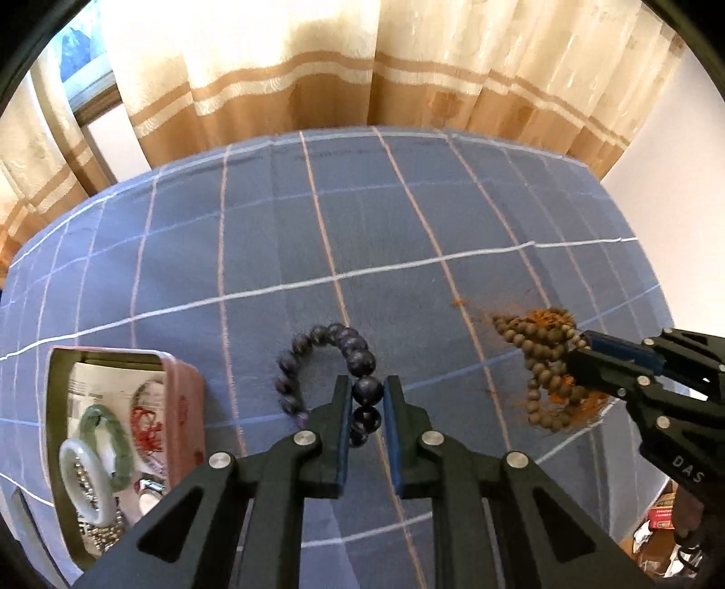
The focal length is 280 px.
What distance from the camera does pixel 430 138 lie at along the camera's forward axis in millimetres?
295

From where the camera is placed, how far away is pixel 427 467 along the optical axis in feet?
0.230

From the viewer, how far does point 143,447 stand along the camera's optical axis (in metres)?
0.123

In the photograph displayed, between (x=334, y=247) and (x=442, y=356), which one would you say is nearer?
(x=442, y=356)

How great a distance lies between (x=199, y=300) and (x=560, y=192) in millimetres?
452

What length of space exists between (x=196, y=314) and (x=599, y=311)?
1.270 ft

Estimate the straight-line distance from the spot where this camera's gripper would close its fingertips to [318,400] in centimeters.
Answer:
5.6

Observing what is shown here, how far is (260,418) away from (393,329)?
110mm

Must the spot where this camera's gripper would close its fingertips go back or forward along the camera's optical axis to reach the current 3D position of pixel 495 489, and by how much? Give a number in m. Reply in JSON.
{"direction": "back", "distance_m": 0.068}

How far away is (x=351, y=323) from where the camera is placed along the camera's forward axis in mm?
195

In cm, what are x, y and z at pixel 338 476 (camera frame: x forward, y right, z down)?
(6.9, -0.7, 4.7)

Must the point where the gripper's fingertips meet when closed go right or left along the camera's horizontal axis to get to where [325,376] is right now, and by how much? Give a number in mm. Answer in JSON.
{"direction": "left", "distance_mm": 26}

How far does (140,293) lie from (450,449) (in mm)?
253

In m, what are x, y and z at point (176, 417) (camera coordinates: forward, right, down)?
(0.124, -0.107, 0.060)

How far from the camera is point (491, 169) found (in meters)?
0.287

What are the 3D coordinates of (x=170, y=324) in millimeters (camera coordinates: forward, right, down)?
(178, -151, 10)

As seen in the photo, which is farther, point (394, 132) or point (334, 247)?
point (394, 132)

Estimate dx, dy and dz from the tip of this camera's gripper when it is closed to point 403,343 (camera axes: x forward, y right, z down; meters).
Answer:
(0.062, 0.027, -0.013)

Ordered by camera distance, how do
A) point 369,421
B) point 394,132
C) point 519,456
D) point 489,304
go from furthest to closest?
point 394,132 > point 489,304 > point 369,421 > point 519,456

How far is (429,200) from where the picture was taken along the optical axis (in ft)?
0.820

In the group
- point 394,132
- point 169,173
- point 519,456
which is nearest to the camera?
point 519,456

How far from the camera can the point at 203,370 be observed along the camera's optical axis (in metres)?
0.170

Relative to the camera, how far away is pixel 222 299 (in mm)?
191

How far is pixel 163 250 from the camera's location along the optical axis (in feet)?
0.659

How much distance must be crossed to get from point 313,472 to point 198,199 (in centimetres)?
26.7

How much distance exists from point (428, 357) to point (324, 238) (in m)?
0.125

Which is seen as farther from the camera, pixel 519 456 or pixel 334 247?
pixel 334 247
